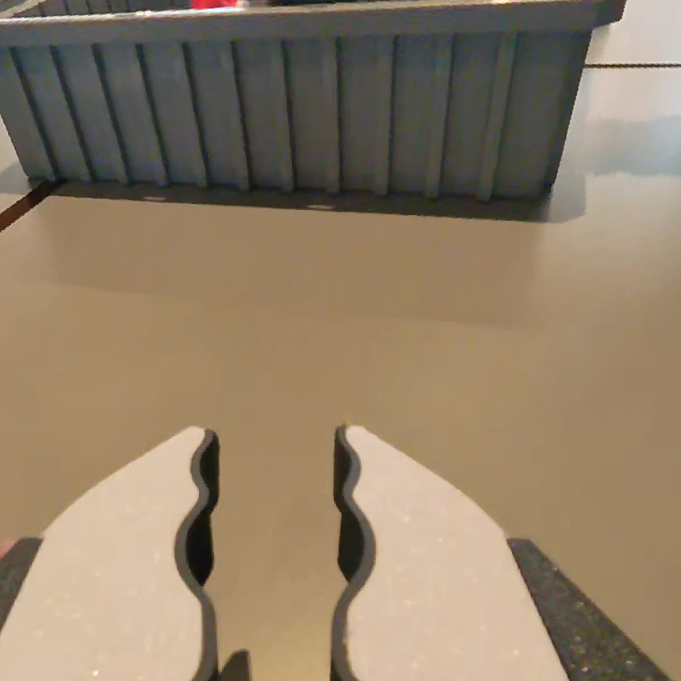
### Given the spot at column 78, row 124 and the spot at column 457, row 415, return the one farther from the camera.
spot at column 78, row 124

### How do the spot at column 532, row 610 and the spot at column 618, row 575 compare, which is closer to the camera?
spot at column 532, row 610

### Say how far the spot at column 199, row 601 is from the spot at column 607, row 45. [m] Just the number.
0.707

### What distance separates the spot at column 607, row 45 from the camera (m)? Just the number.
0.667

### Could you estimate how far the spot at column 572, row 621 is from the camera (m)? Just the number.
0.075

